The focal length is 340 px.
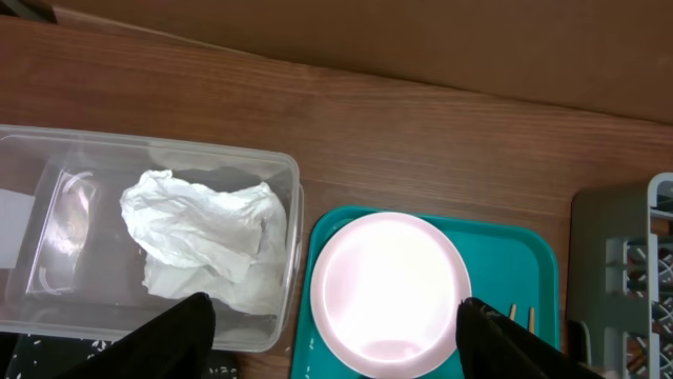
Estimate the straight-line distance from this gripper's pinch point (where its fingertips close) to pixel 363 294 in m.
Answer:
0.33

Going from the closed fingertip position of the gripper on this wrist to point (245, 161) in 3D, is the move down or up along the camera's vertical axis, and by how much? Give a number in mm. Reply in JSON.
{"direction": "up", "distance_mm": 65}

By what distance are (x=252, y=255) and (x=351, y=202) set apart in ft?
0.47

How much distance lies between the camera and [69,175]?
417mm

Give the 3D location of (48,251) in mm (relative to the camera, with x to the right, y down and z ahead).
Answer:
(-340, 71, 398)

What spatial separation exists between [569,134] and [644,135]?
11.1cm

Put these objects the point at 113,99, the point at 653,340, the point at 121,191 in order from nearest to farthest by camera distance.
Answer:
the point at 653,340
the point at 121,191
the point at 113,99

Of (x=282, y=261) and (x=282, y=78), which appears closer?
(x=282, y=261)

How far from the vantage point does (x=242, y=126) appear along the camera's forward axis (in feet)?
1.50

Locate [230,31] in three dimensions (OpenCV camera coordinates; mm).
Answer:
(-139, -208, 442)

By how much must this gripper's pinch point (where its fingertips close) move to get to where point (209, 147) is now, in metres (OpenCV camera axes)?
(-0.126, -0.076, 0.244)

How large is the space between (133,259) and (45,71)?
297mm

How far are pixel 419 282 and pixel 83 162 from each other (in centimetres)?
42.3

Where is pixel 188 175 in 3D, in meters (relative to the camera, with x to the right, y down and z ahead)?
(-0.185, -0.019, 0.423)

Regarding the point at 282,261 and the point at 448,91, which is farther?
the point at 448,91

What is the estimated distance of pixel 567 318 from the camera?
16.42 inches

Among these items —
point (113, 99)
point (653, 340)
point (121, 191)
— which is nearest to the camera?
point (653, 340)

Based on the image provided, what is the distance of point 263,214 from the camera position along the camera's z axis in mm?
400

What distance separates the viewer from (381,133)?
18.26 inches

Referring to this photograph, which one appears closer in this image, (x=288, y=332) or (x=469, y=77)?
(x=288, y=332)

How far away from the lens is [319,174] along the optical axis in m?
0.45

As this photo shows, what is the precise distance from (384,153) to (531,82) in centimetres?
21.0

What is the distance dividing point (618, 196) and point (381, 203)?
0.887 ft

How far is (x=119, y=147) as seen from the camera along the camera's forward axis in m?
0.35

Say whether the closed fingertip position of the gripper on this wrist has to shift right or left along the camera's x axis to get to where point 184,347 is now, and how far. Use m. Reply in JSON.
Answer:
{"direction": "left", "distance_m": 0.035}

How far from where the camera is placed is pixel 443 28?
0.37m

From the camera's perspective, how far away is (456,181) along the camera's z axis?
45.3 cm
